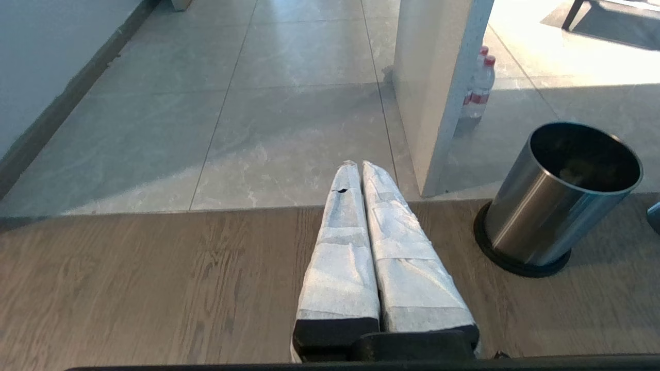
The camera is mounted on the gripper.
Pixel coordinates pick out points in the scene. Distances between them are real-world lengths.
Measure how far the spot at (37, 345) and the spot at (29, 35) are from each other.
107.5 cm
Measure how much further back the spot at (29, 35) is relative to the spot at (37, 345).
42.9 cm
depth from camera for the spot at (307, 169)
107.4 cm
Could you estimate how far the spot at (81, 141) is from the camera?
120.6 cm
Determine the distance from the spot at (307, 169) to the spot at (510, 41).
122.3 cm
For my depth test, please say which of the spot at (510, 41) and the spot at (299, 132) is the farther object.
the spot at (510, 41)
